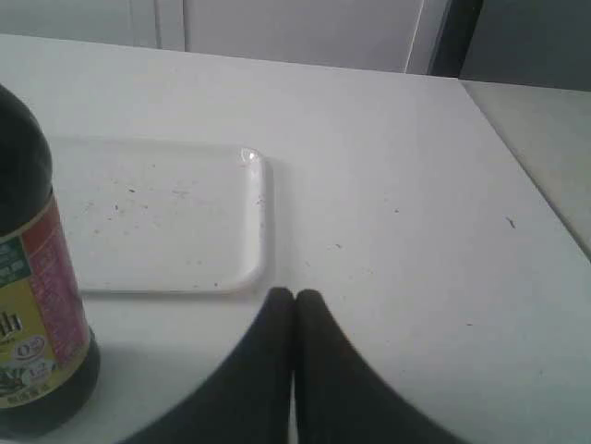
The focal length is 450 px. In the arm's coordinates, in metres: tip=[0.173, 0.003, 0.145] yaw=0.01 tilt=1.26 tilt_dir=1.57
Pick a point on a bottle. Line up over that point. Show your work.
Bottle: pixel (38, 278)
Spot straight below the gripper: below the image
Offset right in the image ≈ -0.097 m
Offset up in the image ≈ 0.048 m
Image right, in the arm's axes = (cos(yaw), sin(yaw)) = (cos(0.01), sin(0.01)) = (1.000, 0.010)
Image up, in the arm's axes = (-sin(yaw), cos(yaw)) = (-0.010, 1.000)
Move = offset right · image right + offset up · image up = -0.097 · (1.000, 0.010) + 0.048 · (-0.010, 1.000) = (-0.097, 0.047) m
Goal = tip + move = (0.173, 0.003) + (-0.097, 0.047) = (0.076, 0.050) m
Length of the move = √((-0.097)² + 0.047²) = 0.108 m
Lined up already (within 0.02 m)? 0.108 ≥ 0.02, so no
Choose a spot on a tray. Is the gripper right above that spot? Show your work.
Tray: pixel (166, 216)
Spot straight below the gripper: below the image
Offset right in the image ≈ -0.097 m
Offset up in the image ≈ 0.218 m
Image right, in the arm's axes = (cos(yaw), sin(yaw)) = (cos(0.01), sin(0.01)) = (1.000, 0.010)
Image up, in the arm's axes = (-sin(yaw), cos(yaw)) = (-0.010, 1.000)
Move = offset right · image right + offset up · image up = -0.097 · (1.000, 0.010) + 0.218 · (-0.010, 1.000) = (-0.099, 0.217) m
Goal = tip + move = (0.173, 0.003) + (-0.099, 0.217) = (0.074, 0.220) m
Length of the move = √((-0.099)² + 0.217²) = 0.239 m
Lined up (within 0.02 m)? 0.239 ≥ 0.02, so no
